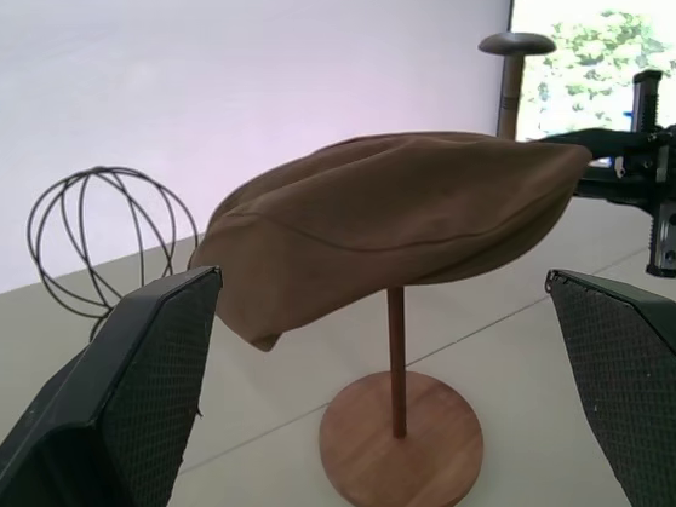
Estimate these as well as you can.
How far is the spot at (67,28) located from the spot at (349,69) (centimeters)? Close to 42.5 cm.
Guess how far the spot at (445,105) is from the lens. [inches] Estimated at 36.9 in.
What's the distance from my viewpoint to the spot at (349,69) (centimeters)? It's about 81.2 cm away.
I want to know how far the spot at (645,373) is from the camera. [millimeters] That's 73 mm.
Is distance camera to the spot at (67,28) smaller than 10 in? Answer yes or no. No
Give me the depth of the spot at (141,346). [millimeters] It's about 67 mm away.
